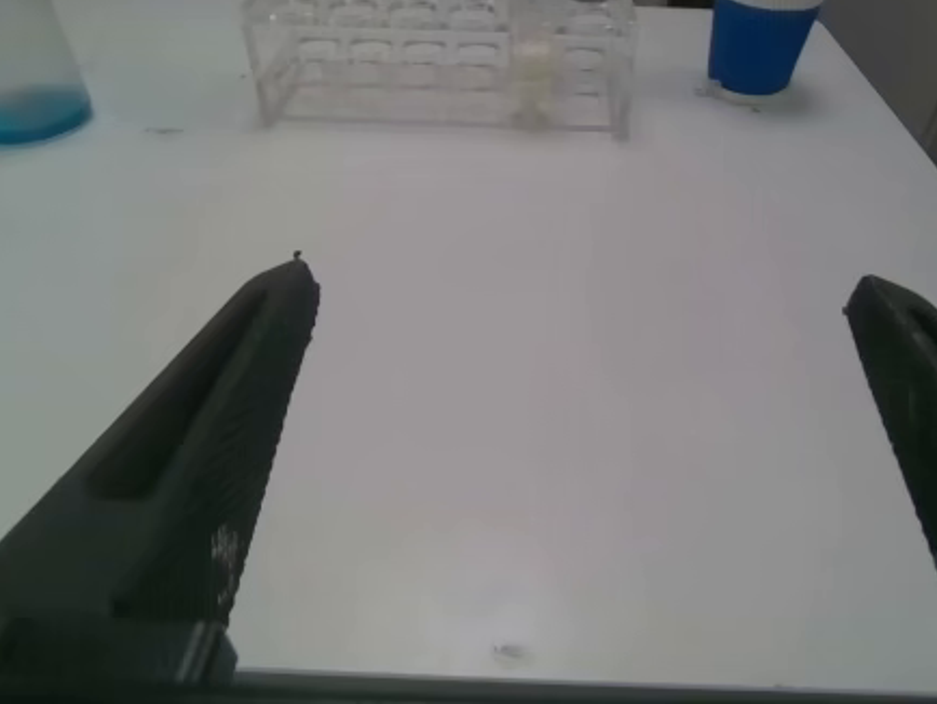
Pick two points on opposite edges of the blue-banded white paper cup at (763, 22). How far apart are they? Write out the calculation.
Real size ≈ 6.3 cm
Edges: (712, 19), (809, 26)
Size in pixels = √((809 - 712)² + (26 - 19)²) = 97 px
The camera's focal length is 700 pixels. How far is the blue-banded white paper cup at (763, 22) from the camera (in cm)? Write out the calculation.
Depth = focal length × real size / size in pixels = 700 × 6.3 / 97 = 45.5 cm
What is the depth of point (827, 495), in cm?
26.1
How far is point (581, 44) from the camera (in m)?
0.443
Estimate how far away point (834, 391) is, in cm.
29.9
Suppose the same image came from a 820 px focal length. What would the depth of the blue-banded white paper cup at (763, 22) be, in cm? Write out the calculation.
Depth = focal length × real size / size in pixels = 820 × 6.3 / 97 = 53.3 cm
